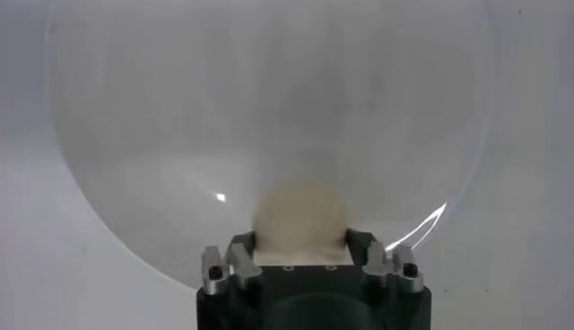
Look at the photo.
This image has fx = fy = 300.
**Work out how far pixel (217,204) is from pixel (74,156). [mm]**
104mm

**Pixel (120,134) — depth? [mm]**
212mm

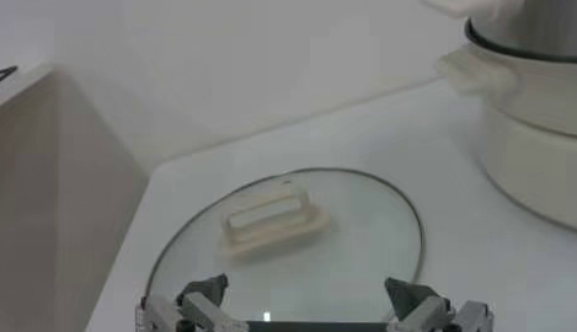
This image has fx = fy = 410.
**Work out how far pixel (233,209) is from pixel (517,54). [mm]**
268mm

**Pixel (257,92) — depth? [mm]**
643mm

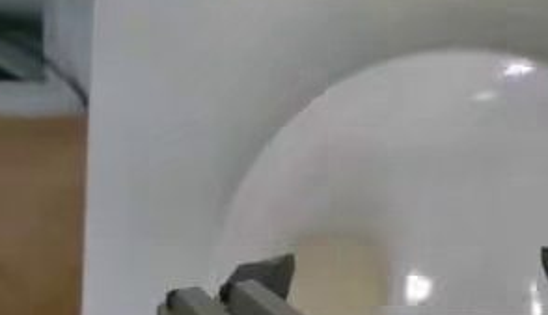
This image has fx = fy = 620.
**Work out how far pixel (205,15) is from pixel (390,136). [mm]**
143mm

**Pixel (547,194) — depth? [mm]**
378mm

